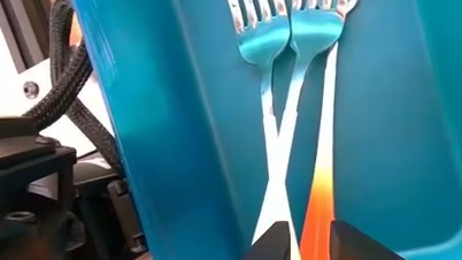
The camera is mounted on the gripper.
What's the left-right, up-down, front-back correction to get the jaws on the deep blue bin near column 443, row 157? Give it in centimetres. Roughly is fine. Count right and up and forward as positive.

[7, 0, 6]

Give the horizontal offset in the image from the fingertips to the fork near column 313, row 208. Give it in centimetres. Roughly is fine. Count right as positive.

1

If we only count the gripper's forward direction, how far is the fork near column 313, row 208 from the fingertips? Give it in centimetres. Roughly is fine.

7

